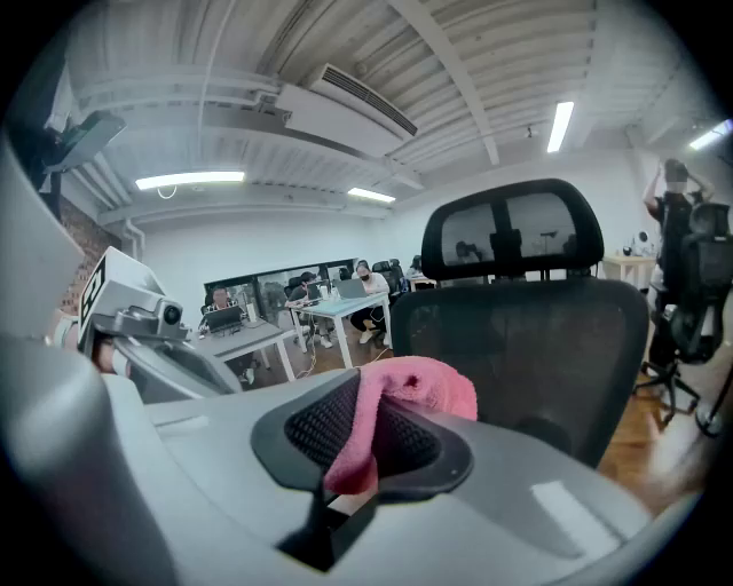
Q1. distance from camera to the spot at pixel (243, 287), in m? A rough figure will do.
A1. About 2.81m

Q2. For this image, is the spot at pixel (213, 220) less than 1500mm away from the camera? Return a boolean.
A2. False

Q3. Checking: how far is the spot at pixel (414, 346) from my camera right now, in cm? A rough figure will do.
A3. About 36cm

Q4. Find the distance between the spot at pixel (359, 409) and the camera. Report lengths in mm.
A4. About 91mm

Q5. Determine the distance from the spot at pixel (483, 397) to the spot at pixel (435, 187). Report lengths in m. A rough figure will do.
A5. About 4.16m

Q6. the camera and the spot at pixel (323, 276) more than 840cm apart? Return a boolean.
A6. False

